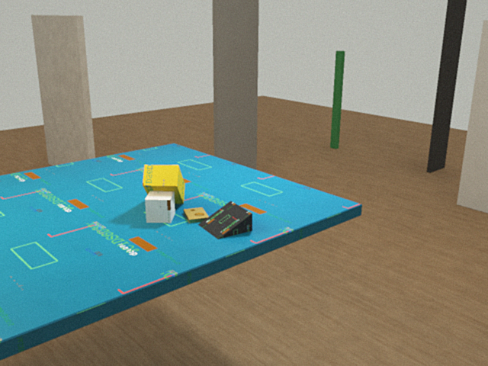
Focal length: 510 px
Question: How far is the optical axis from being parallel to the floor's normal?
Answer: 72 deg.

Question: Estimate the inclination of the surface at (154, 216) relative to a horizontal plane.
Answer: 90 deg.

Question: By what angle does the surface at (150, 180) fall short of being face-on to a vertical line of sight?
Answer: 49 deg.

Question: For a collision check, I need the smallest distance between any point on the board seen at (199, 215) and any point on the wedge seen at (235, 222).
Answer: 0.5 centimeters.

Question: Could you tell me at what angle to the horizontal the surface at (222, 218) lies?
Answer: 26 deg.

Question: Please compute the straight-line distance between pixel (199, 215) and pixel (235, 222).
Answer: 11.4 centimeters.

